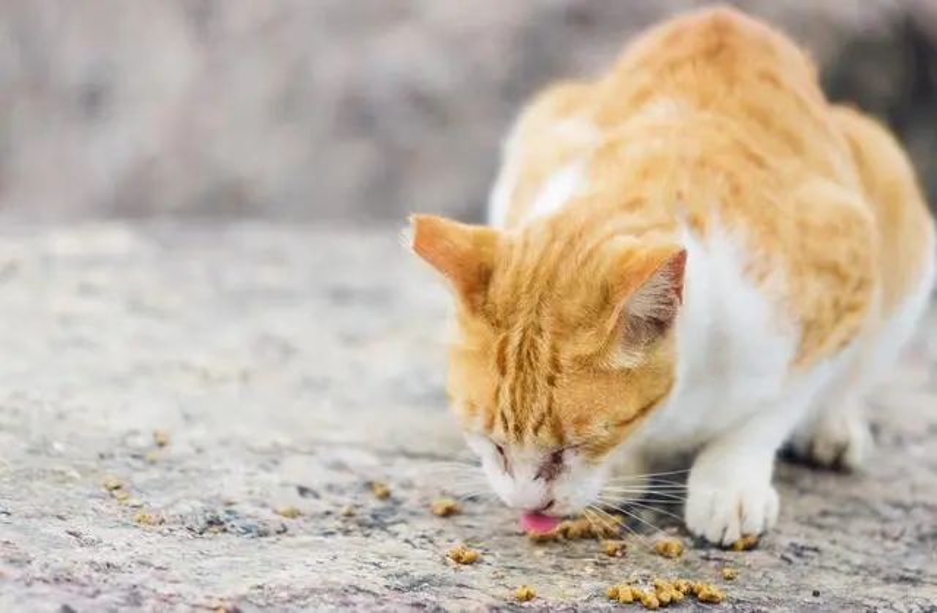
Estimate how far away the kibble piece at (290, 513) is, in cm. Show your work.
Endpoints: (275, 512), (302, 512)
True size ≈ 5.2 cm
Size in the image = 302 − 275 = 27 px
Focal length ≈ 1230 px
Depth = focal length × true size / size in the image = 1230 × 5.2 / 27 = 236.9 cm
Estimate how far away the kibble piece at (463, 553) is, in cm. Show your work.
Endpoints: (448, 550), (478, 560)
True size ≈ 5.7 cm
Size in the image = √((478 − 448)² + (560 − 550)²) = 32 px
Depth = focal length × true size / size in the image = 1230 × 5.7 / 32 = 219.1 cm
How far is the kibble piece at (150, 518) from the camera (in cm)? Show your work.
Endpoints: (133, 517), (164, 520)
True size ≈ 5.7 cm
Size in the image = √((164 − 133)² + (520 − 517)²) = 31 px
Depth = focal length × true size / size in the image = 1230 × 5.7 / 31 = 226.2 cm
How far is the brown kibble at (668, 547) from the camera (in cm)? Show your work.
Endpoints: (653, 547), (683, 547)
True size ≈ 5.7 cm
Size in the image = 683 − 653 = 30 px
Depth = focal length × true size / size in the image = 1230 × 5.7 / 30 = 233.7 cm
